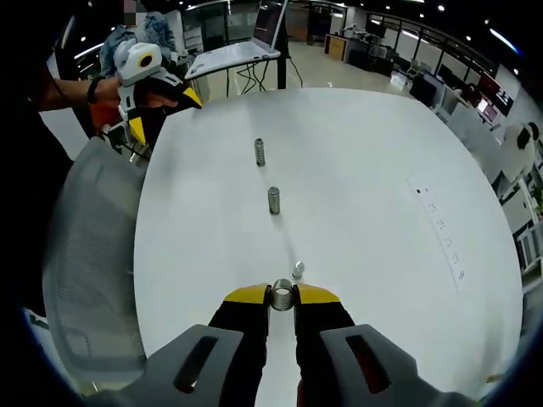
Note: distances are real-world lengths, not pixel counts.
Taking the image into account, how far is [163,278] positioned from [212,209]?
14.0 cm

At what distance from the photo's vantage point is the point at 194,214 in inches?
10.86

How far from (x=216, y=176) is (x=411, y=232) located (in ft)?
1.218

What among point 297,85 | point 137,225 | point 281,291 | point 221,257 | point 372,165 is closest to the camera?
point 281,291

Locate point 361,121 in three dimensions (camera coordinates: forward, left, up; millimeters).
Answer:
(423, -232, 239)

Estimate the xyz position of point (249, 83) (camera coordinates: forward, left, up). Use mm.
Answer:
(2263, 456, 1904)

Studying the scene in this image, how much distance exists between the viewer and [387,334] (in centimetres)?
17.5

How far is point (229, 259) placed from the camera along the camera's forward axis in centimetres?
24.0

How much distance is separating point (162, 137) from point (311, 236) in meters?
0.461

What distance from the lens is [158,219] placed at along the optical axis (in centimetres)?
27.1

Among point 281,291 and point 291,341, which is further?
point 291,341

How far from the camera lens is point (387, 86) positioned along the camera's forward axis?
2.660 metres

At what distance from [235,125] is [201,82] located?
2.033 m

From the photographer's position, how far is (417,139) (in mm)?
408

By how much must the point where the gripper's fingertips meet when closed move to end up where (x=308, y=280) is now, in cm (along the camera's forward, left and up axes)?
(10.0, -3.6, -3.6)

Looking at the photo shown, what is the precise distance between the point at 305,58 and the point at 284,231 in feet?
16.075

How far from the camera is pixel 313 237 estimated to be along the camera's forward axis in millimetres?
257

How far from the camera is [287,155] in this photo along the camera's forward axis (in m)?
0.342

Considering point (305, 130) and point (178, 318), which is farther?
point (305, 130)

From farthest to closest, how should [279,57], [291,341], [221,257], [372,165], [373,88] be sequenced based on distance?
[373,88]
[279,57]
[372,165]
[221,257]
[291,341]

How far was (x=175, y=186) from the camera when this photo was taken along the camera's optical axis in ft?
1.009

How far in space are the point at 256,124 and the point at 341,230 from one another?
0.313m

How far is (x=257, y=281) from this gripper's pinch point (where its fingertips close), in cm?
11.1

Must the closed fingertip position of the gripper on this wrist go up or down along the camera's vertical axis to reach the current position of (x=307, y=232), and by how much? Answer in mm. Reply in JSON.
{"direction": "up", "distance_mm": 24}

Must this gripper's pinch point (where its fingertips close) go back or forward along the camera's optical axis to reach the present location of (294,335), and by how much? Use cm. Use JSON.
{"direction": "forward", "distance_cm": 6.1}

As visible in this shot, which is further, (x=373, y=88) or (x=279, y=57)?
(x=373, y=88)

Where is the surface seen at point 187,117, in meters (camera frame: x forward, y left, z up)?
(0.443, 0.276, 0.271)
